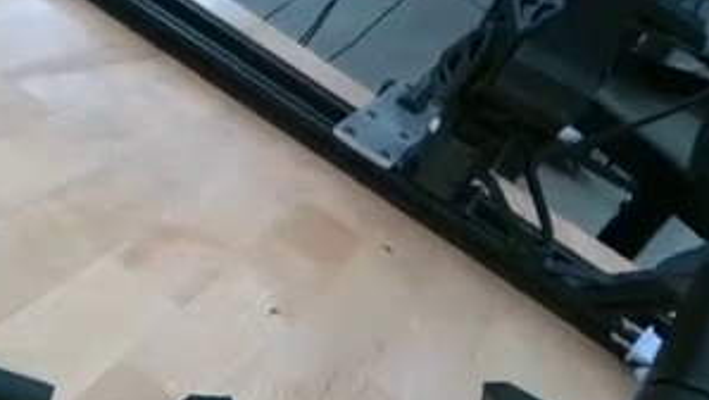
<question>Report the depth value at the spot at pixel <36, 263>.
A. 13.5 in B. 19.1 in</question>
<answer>A. 13.5 in</answer>
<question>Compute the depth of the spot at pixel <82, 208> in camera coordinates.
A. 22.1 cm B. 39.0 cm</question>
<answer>B. 39.0 cm</answer>
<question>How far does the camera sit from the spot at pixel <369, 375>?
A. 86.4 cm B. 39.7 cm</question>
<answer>B. 39.7 cm</answer>
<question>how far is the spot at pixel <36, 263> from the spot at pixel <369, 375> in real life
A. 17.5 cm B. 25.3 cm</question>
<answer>A. 17.5 cm</answer>
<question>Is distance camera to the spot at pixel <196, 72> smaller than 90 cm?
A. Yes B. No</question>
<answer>A. Yes</answer>
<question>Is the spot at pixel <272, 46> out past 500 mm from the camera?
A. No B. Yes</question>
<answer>B. Yes</answer>
